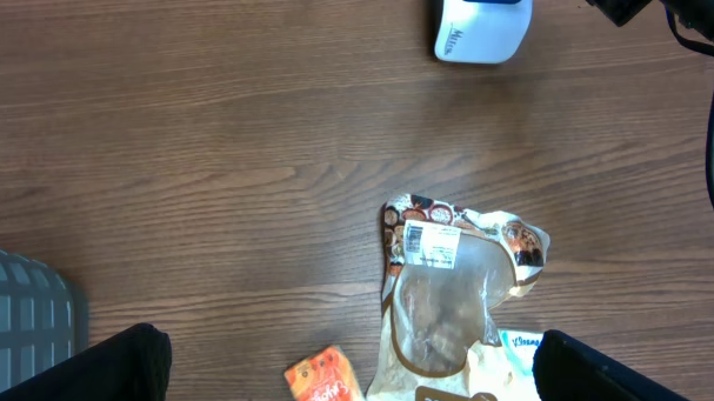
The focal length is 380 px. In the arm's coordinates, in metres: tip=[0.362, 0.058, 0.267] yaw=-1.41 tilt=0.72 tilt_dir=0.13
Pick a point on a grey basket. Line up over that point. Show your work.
Grey basket: at (28, 307)
Where the gripper would land: (337, 324)
Error right in the picture ≈ -0.214 m
Error up in the picture ≈ 0.010 m
Picture right, in the arm's axes = (cos(yaw), sin(yaw)) = (cos(-1.41), sin(-1.41)) = (0.160, -0.987)
Picture up, in the arm's axes = (-sin(yaw), cos(yaw)) = (0.987, 0.160)
Move = error right · picture right + error up · picture up = -0.214 · (0.160, -0.987) + 0.010 · (0.987, 0.160) = (-0.024, 0.213) m
Goal = tip + move = (0.362, 0.058) + (-0.024, 0.213) = (0.338, 0.271) m
Length of the move = √((-0.024)² + 0.213²) = 0.214 m
Lined up before the move (within 0.02 m)? 0.214 ≥ 0.02, so no
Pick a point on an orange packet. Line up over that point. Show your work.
Orange packet: at (320, 376)
Where the gripper would land: (337, 324)
Error right in the picture ≈ -0.014 m
Error up in the picture ≈ -0.042 m
Picture right, in the arm's axes = (cos(yaw), sin(yaw)) = (cos(-1.41), sin(-1.41)) = (0.160, -0.987)
Picture up, in the arm's axes = (-sin(yaw), cos(yaw)) = (0.987, 0.160)
Move = error right · picture right + error up · picture up = -0.014 · (0.160, -0.987) + (-0.042) · (0.987, 0.160) = (-0.044, 0.007) m
Goal = tip + move = (0.362, 0.058) + (-0.044, 0.007) = (0.318, 0.065) m
Length of the move = √((-0.044)² + 0.007²) = 0.045 m
Lined up before the move (within 0.02 m)? 0.045 ≥ 0.02, so no
